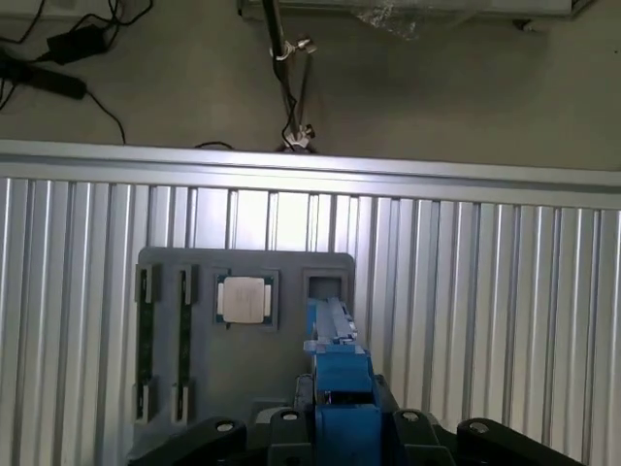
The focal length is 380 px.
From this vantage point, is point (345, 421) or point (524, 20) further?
point (524, 20)

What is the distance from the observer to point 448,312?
1.219 feet

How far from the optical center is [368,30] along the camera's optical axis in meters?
1.235

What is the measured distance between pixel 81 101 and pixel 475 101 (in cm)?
126.7

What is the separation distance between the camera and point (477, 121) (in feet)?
4.028

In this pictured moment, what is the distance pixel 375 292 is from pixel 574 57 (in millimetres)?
1354

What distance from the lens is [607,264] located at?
0.374 meters

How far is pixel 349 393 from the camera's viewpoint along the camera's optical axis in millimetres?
126

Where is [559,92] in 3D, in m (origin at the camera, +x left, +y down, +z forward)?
(-0.817, -0.474, 1.237)

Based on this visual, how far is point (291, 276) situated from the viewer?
1.189 feet

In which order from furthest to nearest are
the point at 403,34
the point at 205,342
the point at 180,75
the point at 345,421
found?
the point at 180,75
the point at 403,34
the point at 205,342
the point at 345,421

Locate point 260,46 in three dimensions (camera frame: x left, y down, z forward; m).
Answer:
(0.159, -0.617, 1.224)

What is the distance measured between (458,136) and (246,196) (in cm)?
104.8

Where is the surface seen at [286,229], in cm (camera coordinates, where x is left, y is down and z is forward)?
(2.2, -0.8, 37.2)

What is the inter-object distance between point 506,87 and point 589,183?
1031mm

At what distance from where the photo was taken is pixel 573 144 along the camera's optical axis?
48.39 inches

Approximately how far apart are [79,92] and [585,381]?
4.696 ft

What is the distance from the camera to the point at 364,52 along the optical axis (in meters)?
1.231

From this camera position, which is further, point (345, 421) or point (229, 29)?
point (229, 29)

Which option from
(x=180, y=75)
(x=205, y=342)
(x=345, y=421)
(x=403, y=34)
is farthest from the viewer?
(x=180, y=75)

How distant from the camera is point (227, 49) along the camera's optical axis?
1223 mm

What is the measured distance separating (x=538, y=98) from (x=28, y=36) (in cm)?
165.0

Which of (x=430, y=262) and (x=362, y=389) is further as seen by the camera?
(x=430, y=262)
